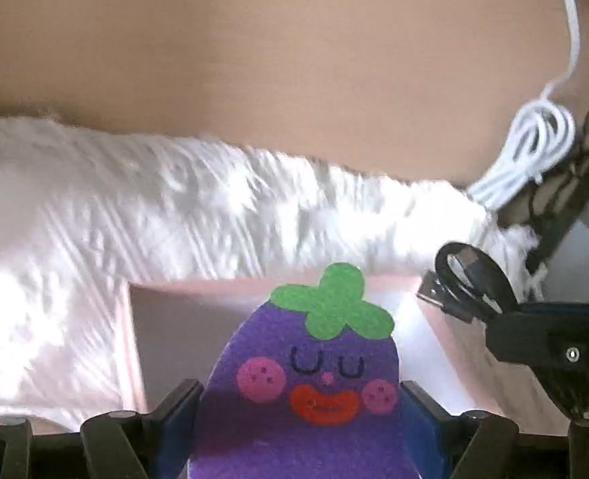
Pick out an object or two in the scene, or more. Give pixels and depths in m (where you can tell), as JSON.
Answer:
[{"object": "pink box", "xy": [188, 336], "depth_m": 0.292}, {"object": "cable", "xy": [460, 279]}, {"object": "purple felt eggplant", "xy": [308, 417], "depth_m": 0.115}]

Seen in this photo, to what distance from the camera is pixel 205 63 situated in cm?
30.7

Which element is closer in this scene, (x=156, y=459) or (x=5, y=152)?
(x=156, y=459)

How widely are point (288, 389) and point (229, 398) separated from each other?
0.58 inches

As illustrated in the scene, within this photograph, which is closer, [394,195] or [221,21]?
[221,21]

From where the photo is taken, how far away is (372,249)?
0.42 metres

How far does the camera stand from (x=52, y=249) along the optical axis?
0.881ft

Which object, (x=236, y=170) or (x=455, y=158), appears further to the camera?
(x=455, y=158)

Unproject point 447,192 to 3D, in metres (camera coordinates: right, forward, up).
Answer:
(0.131, 0.416, 0.041)

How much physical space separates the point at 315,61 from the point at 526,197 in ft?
0.83

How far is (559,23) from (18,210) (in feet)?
1.39

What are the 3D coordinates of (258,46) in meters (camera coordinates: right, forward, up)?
(-0.024, 0.310, 0.126)

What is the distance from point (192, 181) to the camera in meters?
0.33

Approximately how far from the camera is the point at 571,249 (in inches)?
15.49

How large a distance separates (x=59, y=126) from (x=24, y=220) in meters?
0.06

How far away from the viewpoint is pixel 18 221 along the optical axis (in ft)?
0.85

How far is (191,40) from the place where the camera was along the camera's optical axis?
29.3 cm

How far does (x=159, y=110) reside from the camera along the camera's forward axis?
0.32m
